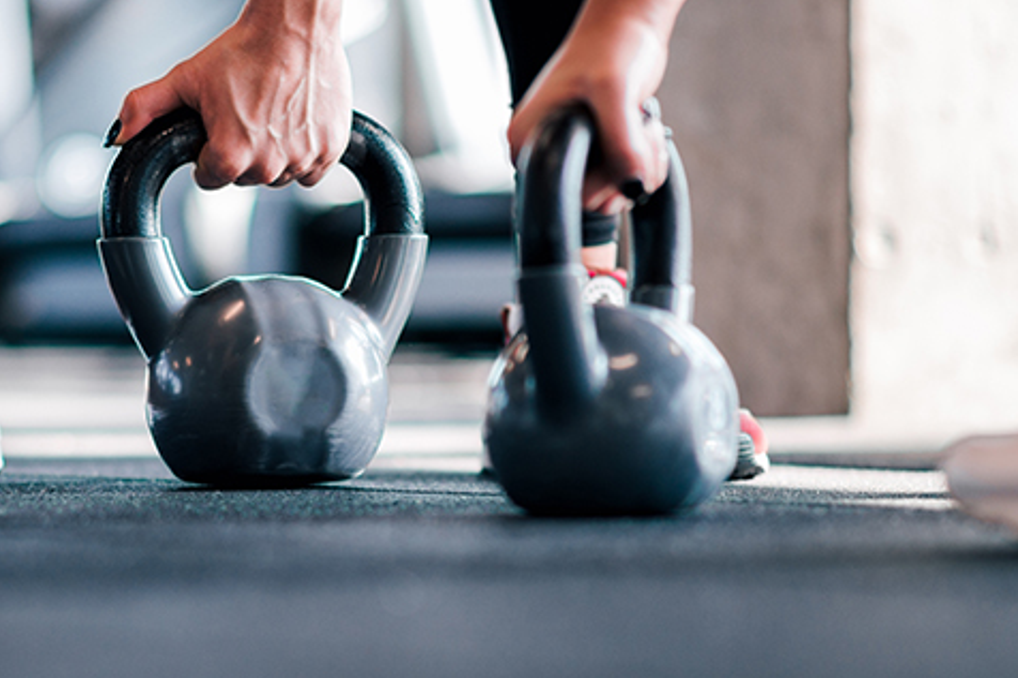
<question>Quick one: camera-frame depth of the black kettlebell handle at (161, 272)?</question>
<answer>The camera sees the black kettlebell handle at (161, 272) at a depth of 116.8 cm.</answer>
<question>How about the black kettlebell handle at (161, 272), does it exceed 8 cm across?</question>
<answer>yes</answer>
